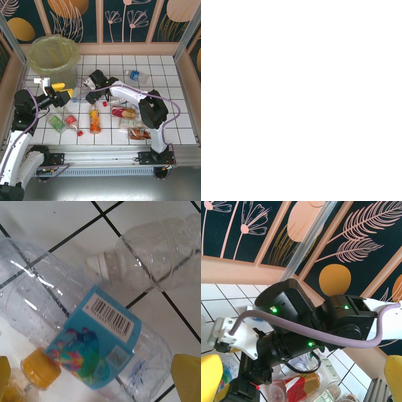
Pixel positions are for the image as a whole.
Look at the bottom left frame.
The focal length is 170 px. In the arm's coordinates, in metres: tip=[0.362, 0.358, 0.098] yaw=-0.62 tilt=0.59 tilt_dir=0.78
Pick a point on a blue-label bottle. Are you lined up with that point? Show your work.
Blue-label bottle: at (72, 326)
Where the gripper would land: (87, 358)
Offset right in the picture ~ -0.009 m
Offset up in the picture ~ 0.022 m
Picture right, in the arm's axes = (cos(yaw), sin(yaw)) = (cos(-0.62), sin(-0.62)) = (0.814, -0.581)
Picture up, in the arm's axes = (-sin(yaw), cos(yaw)) = (0.581, 0.814)
Move = offset right * picture right + offset up * picture up = -0.009 * (0.814, -0.581) + 0.022 * (0.581, 0.814) = (0.005, 0.023) m
Goal = tip + move = (0.362, 0.358) + (0.005, 0.023) = (0.367, 0.381) m
Length of the move = sqrt(0.005**2 + 0.023**2) = 0.024 m
Lined up (within 0.02 m)? 0.024 >= 0.02, so no
